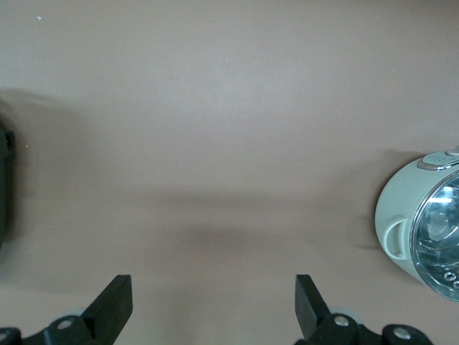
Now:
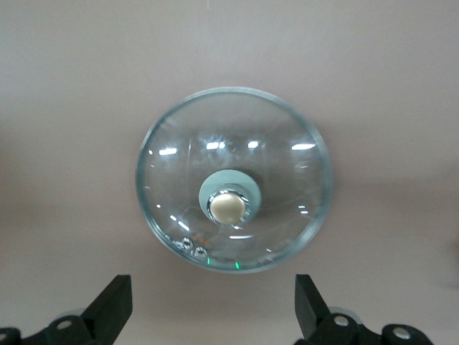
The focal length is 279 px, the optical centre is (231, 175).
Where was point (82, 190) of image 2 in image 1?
[133, 158]
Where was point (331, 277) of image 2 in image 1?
[285, 233]
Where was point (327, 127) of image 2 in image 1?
[286, 135]
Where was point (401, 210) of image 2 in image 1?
[328, 189]
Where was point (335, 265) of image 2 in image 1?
[287, 224]
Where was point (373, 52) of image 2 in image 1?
[312, 96]
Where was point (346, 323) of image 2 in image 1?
on the gripper
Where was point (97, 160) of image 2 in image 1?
[147, 140]
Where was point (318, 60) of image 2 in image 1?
[282, 97]
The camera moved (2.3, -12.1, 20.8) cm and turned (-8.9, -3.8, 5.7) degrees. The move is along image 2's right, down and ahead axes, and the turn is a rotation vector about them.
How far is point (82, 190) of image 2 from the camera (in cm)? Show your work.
Match in image 1: (133, 158)
Lens distortion: small
With the camera's turn undone = (133, 158) rotated by (8.9, 3.8, -5.7) degrees = (148, 124)
Parallax in x = 148 - 82 = 66 px
Pixels from centre = 148 - 231 = -83 px
Depth = (focal length * move right - pixels from centre * move ahead) / parallax = (279 * 2.3 - (-83) * 20.8) / 66 = (641.7 - (-1726.4)) / 66 = 2368.1 / 66 = 35.9 cm
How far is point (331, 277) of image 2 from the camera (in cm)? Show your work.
Match in image 1: (285, 233)
Lens distortion: small
With the camera's turn undone = (285, 233) rotated by (8.9, 3.8, -5.7) degrees = (307, 183)
Parallax in y = 183 - 277 = -94 px
Pixels from centre = 183 - 175 = 8 px
Depth = (focal length * move down - pixels from centre * move ahead) / parallax = (279 * (-12.1) - 8 * 20.8) / (-94) = (-3375.9 - 166.4) / (-94) = -3542.3 / (-94) = 37.7 cm
